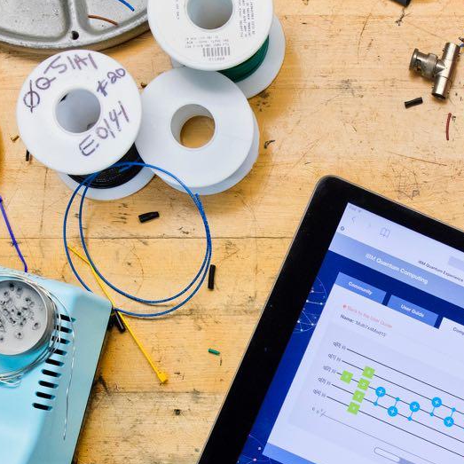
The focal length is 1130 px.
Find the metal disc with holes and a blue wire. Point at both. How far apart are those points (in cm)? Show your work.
Metal disc with holes: pixel (13, 317), depth ≈ 62.6 cm
Blue wire: pixel (113, 287), depth ≈ 68.8 cm
Gap across the image ≈ 4.5 cm
Depth gap = 68.8 - 62.6 = 6.2 cm
Straight-line distance = sqrt(gap across the image^2 + depth gap^2) = sqrt(4.5^2 + 6.2^2) = 7.7 cm
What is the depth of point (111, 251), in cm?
69.0
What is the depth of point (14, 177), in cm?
69.4
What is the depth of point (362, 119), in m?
0.70
